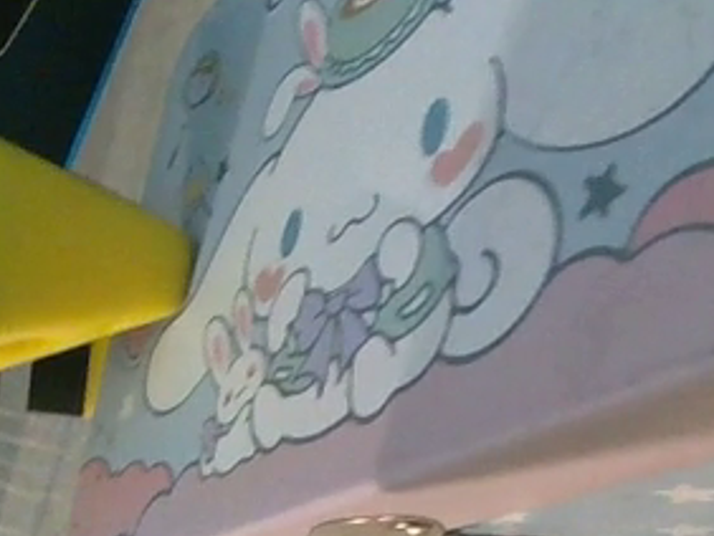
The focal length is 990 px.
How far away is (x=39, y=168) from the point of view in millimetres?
171

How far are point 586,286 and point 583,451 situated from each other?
0.58 inches

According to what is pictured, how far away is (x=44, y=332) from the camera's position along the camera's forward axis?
0.557 feet

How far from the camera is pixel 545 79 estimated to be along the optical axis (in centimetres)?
10.5

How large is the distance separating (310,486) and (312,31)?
84mm

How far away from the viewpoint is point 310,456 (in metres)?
0.119

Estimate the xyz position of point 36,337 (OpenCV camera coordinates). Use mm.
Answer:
(-52, 12, 170)

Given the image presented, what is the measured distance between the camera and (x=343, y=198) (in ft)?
0.452

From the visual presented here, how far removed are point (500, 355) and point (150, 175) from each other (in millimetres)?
144

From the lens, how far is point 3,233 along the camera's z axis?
167mm

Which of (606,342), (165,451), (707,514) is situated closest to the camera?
(606,342)

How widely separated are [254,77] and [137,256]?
0.039 meters

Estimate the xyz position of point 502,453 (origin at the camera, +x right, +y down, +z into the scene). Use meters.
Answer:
(0.013, 0.017, 0.089)

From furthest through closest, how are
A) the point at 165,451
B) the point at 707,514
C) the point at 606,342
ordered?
the point at 165,451, the point at 707,514, the point at 606,342

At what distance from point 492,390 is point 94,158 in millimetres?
594

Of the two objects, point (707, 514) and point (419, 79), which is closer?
point (707, 514)

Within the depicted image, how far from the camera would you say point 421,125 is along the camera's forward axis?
0.412 feet

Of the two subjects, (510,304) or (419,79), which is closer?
(510,304)

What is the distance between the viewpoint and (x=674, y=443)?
8.1 cm

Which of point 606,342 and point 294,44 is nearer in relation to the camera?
point 606,342

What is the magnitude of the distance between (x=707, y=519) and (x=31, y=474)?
468 millimetres

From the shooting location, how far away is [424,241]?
11.4cm

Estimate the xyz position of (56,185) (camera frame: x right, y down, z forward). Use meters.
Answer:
(-0.048, -0.013, 0.172)
